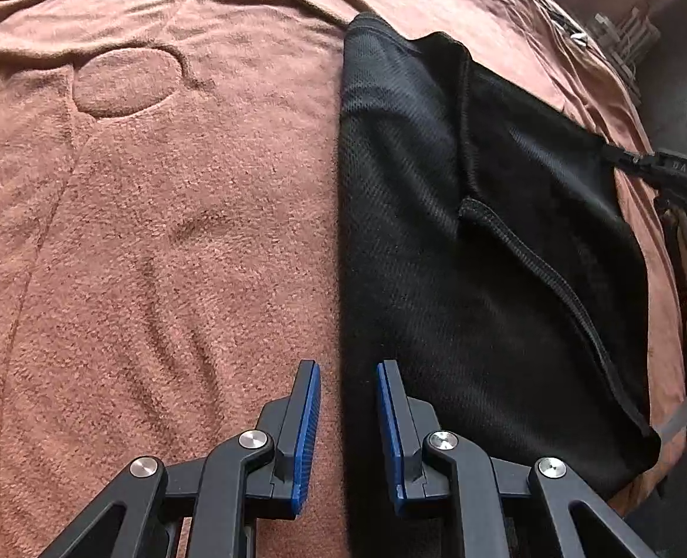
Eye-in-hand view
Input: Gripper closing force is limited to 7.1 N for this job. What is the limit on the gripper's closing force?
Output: 7.1 N
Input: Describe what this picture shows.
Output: A two-fingered gripper is held over a folded black garment or cloth lying on a soft pinkish-brown cover, with another dark gripper-like tool at the right edge.
Input: Please report the distance between the lens and the point at x=545, y=119.
Output: 0.198 m.
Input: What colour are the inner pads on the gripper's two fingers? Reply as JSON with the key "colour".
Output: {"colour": "blue"}
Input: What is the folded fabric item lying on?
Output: The folded fabric item is lying on a soft, plush cover.
Input: depth of the brown bed cover at pixel x=110, y=222
Output: 0.107 m.
Input: Measure the straight-line distance from the brown bed cover at pixel x=110, y=222 to the point at x=229, y=219.
Output: 0.045 m.
